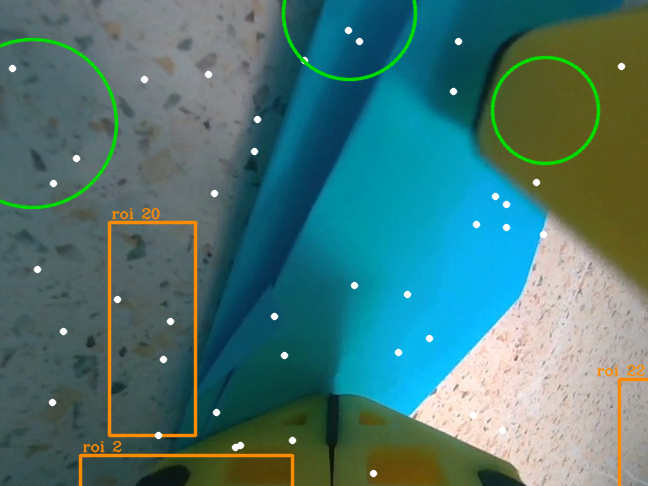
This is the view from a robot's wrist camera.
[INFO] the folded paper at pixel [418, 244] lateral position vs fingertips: Right by 18 millimetres
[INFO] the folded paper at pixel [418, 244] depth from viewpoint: 93 millimetres
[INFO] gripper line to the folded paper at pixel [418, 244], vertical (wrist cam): Up by 32 millimetres
